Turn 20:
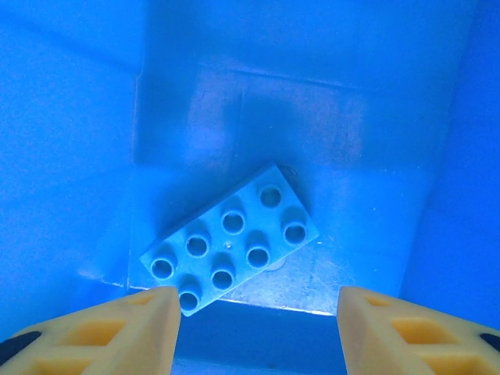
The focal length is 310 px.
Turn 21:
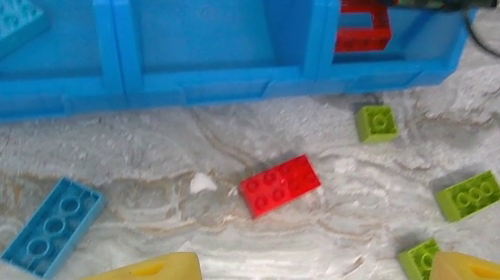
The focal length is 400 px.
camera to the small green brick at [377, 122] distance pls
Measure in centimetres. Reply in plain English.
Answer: It's about 39.1 cm away.
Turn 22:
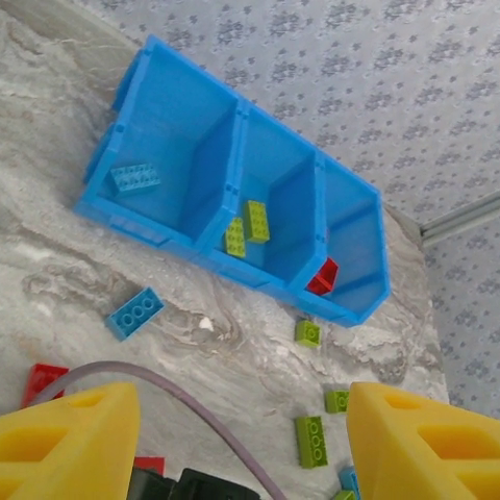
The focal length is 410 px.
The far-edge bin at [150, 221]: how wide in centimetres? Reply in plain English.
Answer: Somewhere near 16.0 cm.
